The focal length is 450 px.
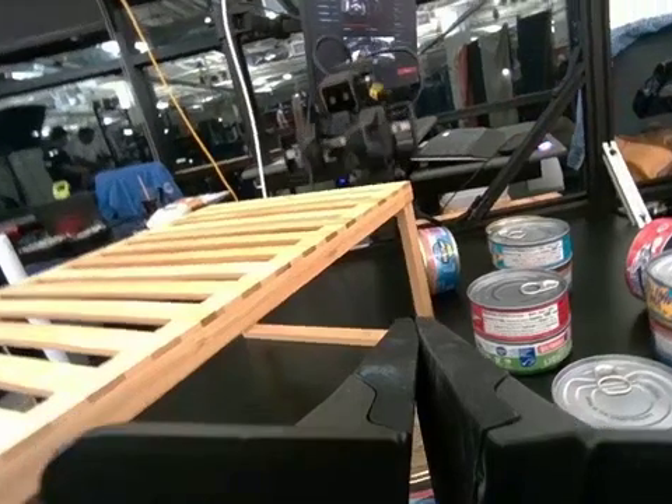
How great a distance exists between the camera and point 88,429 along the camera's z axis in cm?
13.3

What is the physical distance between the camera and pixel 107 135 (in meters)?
2.567

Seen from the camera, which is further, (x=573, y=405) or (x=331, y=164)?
(x=331, y=164)

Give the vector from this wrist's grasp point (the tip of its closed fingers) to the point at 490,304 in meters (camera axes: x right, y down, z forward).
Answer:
(0.109, 0.024, 0.258)

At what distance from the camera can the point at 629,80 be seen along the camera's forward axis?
2.603ft

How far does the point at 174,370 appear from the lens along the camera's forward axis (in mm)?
159

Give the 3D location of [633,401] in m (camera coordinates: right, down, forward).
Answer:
(0.189, 0.095, 0.269)

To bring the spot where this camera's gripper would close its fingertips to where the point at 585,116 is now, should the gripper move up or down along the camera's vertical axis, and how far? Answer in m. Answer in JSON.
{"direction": "up", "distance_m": 0.201}

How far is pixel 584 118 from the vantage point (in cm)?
58.3

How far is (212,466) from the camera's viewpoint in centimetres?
3.5

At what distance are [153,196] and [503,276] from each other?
129.1 cm

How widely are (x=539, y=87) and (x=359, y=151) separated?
6.602 ft

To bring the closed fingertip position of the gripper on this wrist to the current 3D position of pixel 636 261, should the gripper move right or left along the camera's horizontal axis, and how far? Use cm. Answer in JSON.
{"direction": "right", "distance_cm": 24.5}

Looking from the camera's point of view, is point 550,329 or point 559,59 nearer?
point 550,329

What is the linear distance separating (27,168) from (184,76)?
0.940m

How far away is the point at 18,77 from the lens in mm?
2421

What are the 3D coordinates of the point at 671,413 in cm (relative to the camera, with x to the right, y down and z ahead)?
(20.2, 9.7, 25.3)

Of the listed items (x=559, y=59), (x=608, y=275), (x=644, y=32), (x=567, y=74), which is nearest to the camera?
(x=608, y=275)

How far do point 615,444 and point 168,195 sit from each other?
63.34 inches

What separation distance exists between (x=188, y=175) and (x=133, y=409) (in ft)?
5.827

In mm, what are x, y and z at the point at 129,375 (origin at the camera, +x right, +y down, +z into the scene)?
(-63, 38, 143)

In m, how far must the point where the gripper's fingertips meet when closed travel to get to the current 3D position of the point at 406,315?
0.415

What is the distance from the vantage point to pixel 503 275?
1.369ft

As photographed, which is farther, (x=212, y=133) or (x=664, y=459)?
(x=212, y=133)

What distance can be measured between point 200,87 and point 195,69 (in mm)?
93

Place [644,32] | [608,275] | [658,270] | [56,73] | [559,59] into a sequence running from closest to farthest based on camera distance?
[658,270]
[608,275]
[644,32]
[559,59]
[56,73]

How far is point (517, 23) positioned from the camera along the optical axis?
215.9 centimetres
